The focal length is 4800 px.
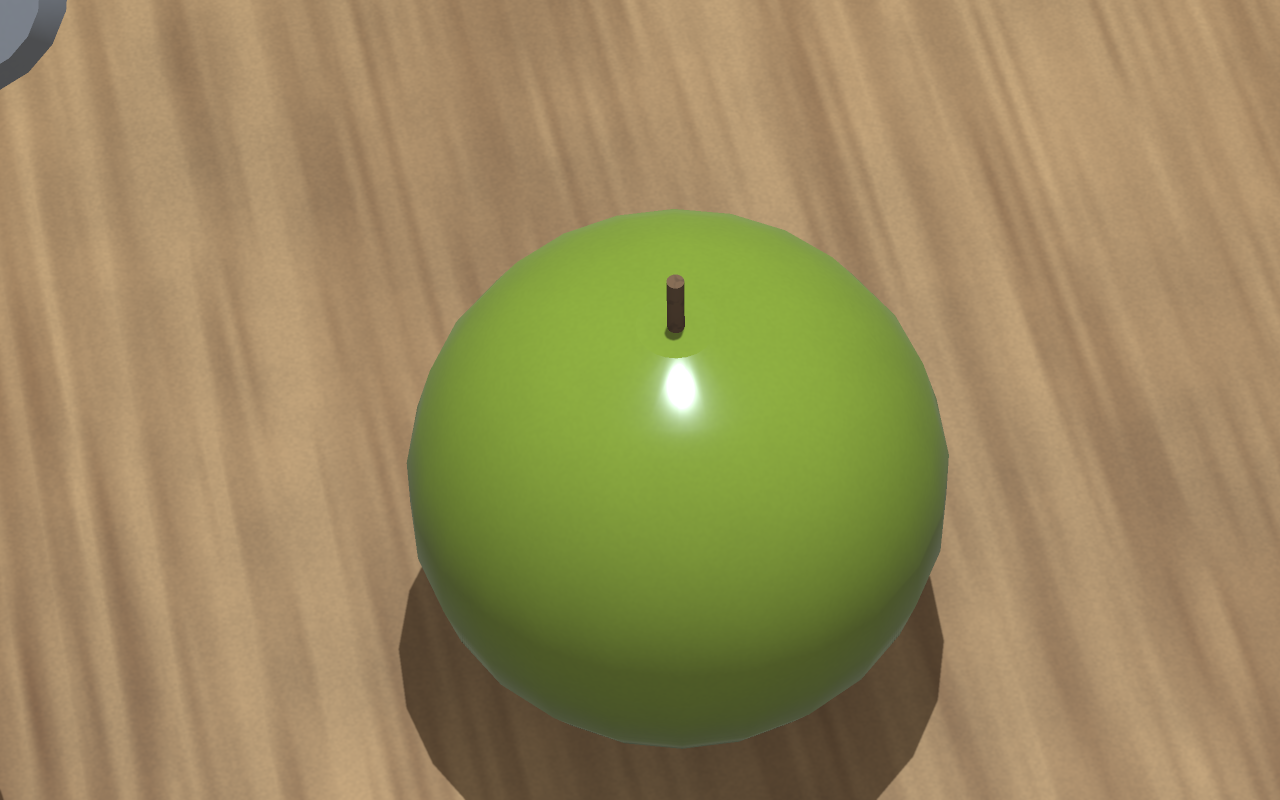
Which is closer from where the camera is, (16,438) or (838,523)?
(838,523)

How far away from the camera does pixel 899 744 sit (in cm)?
72.2

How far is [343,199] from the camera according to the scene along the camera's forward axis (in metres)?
0.79

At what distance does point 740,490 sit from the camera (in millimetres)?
669

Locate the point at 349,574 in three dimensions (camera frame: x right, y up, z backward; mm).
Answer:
(-45, -27, -742)

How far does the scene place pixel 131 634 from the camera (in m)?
0.74

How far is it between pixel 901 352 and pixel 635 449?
4.7 cm

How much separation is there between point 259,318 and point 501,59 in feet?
0.22

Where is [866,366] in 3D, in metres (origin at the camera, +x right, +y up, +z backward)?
(0.032, 0.005, -0.683)

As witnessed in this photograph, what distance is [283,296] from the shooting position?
77.5cm

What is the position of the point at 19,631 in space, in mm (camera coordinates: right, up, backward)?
(-95, -36, -736)

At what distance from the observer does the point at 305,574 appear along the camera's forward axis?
2.434ft

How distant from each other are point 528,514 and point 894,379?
2.24 inches

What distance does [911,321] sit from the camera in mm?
770

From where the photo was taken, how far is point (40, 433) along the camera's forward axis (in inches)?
29.88

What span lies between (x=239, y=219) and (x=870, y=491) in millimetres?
151

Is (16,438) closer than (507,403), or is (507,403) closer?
(507,403)

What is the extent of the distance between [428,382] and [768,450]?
58mm

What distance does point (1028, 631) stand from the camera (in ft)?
2.41
